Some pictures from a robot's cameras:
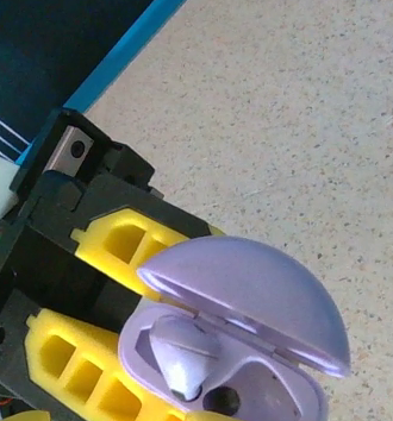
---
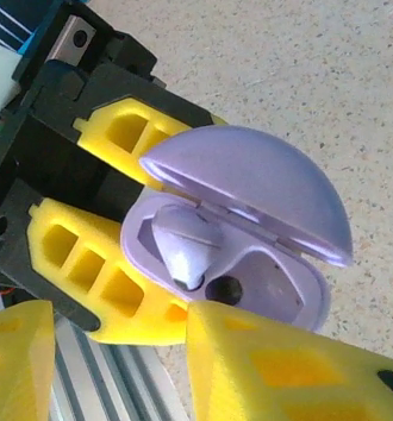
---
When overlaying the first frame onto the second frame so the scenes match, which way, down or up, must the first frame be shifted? up
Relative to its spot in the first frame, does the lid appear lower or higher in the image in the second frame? higher
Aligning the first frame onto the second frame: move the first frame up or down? up
